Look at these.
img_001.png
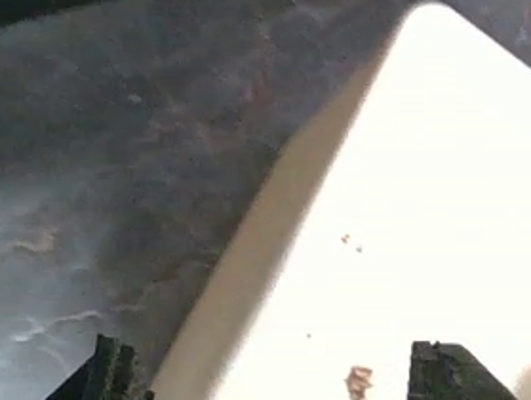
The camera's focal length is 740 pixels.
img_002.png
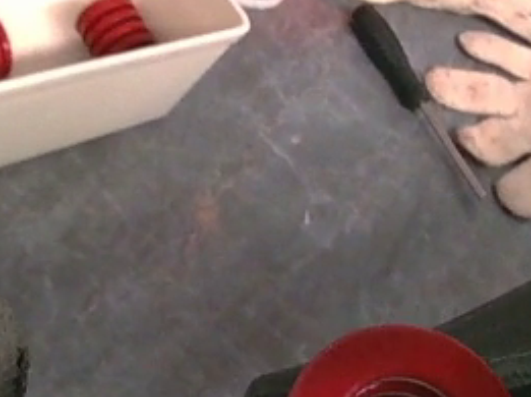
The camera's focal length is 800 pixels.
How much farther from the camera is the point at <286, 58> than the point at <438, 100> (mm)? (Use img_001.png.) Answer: 43 millimeters
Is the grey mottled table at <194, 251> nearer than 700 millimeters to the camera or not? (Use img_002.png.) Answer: yes
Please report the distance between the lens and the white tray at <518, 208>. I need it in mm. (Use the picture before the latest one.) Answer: 198 millimeters
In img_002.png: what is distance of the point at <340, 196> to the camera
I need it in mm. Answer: 420 millimeters
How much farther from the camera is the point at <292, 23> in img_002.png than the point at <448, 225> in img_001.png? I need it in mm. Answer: 267 millimeters
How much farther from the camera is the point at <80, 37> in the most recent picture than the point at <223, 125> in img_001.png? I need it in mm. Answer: 183 millimeters
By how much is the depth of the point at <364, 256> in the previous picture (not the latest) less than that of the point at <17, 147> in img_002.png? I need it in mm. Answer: 118 millimeters
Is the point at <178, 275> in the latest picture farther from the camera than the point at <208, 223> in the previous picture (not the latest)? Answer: yes
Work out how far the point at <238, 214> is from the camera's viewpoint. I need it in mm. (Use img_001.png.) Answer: 198 millimeters
